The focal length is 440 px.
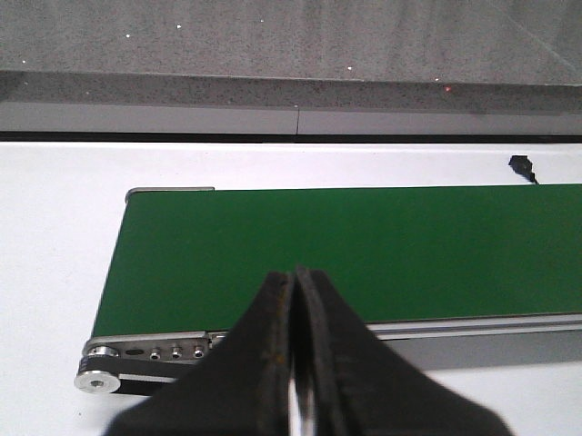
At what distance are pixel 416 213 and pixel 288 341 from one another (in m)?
0.346

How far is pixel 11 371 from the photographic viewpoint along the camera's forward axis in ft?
1.136

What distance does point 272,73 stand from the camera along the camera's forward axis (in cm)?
55.0

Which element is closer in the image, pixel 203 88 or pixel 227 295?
pixel 227 295

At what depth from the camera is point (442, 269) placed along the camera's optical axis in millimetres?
362

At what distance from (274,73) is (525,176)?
1.152 ft

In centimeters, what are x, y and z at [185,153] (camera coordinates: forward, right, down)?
(57.7, -13.7, -5.8)

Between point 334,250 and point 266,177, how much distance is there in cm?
20.0

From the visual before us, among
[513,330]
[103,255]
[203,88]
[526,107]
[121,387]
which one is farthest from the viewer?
[526,107]

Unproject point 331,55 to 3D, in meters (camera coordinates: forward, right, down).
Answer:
(0.603, 0.053, -0.192)

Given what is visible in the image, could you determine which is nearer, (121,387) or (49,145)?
(121,387)

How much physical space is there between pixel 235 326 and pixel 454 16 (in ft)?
2.658

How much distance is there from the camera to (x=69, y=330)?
0.377 meters

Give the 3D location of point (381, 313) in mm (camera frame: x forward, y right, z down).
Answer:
(327, 65, 85)

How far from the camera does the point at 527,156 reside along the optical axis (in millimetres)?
619

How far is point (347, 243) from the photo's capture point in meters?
0.379

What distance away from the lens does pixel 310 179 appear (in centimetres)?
55.2

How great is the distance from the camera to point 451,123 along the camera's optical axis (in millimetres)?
620

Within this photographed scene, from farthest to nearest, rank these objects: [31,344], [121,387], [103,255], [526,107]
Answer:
[526,107] → [103,255] → [31,344] → [121,387]

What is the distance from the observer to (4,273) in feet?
1.362

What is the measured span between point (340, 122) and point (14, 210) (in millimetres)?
399

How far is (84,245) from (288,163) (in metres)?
0.257

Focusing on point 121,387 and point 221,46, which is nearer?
point 121,387
